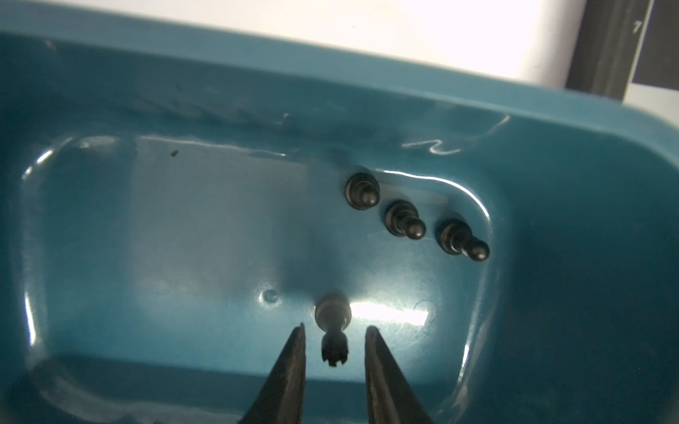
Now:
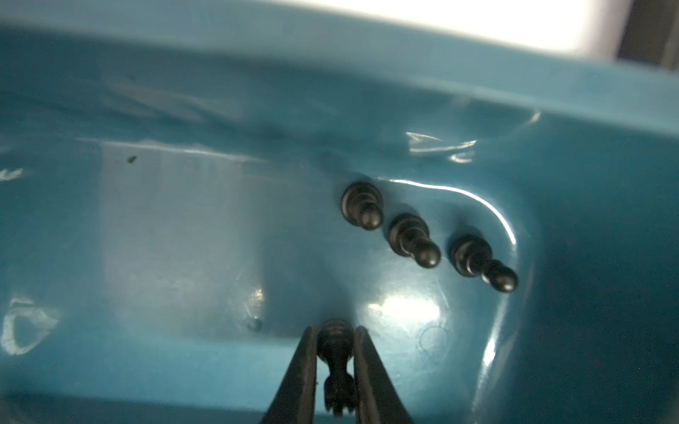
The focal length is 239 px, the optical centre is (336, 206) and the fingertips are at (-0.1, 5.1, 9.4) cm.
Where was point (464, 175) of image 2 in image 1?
[448, 167]
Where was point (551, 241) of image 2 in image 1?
[519, 222]
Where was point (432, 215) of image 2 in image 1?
[421, 202]
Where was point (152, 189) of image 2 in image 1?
[189, 177]
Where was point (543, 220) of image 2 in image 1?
[513, 206]
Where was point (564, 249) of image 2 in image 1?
[529, 229]
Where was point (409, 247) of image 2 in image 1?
[401, 225]
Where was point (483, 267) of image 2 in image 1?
[462, 243]
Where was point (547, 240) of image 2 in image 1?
[517, 222]
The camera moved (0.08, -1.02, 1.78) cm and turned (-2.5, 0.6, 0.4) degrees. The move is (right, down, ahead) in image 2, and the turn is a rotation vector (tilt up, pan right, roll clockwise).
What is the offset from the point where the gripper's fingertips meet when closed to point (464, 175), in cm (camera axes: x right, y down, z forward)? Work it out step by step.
In image 1: (448, 167)
Lens distortion: small
Corrected for the turn = (448, 167) rotated by (2.5, -0.6, -0.4) degrees = (446, 156)
Parallax in y = 156 - 175 = -19 px
Pixels from centre = 156 - 206 = -50 px
Depth = (focal length * move down - pixels from centre * move ahead) / parallax = (239 * (-1.02) - (-50) * 1.78) / (-19) = (-243.78 - (-89)) / (-19) = -154.78 / (-19) = 8.1 cm
Right of the camera = (x - centre x) * depth / focal length = (464 - 336) * 8.1 / 239 = 4.3 cm
Down from the camera = (y - centre y) * depth / focal length = (175 - 206) * 8.1 / 239 = -1.1 cm
Offset = (right, down, depth) - fingertips = (4.3, -1.1, 8.1) - (-0.1, 5.1, 9.4) = (4.4, -6.2, -1.3) cm
Would closing now pinch that exact spot? no
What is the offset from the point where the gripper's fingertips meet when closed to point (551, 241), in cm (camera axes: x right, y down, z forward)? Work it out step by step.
In image 1: (519, 222)
Lens distortion: small
Corrected for the turn = (519, 222) rotated by (2.5, -0.6, -0.4) degrees = (515, 210)
Parallax in x = 515 - 551 = -36 px
Pixels from centre = 515 - 336 = 179 px
Depth = (focal length * move right - pixels from centre * move ahead) / parallax = (239 * 0.08 - 179 * 1.78) / (-36) = (19.12 - 318.62) / (-36) = -299.5 / (-36) = 8.3 cm
Right of the camera = (x - centre x) * depth / focal length = (551 - 336) * 8.3 / 239 = 7.5 cm
Down from the camera = (y - centre y) * depth / focal length = (241 - 206) * 8.3 / 239 = 1.2 cm
Offset = (right, down, depth) - fingertips = (7.5, 1.2, 8.3) - (-0.1, 5.1, 9.4) = (7.6, -3.9, -1.1) cm
Would closing now pinch that exact spot? no
